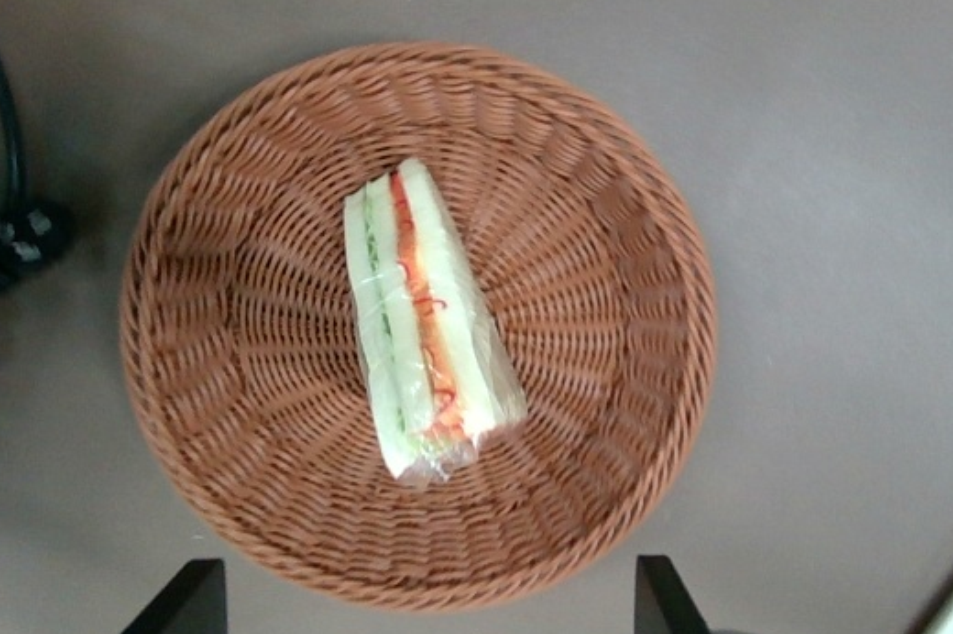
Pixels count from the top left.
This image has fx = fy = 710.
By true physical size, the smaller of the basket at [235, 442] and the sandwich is the sandwich.
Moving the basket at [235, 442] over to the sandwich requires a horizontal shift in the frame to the right.
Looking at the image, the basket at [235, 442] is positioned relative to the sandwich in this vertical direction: down.
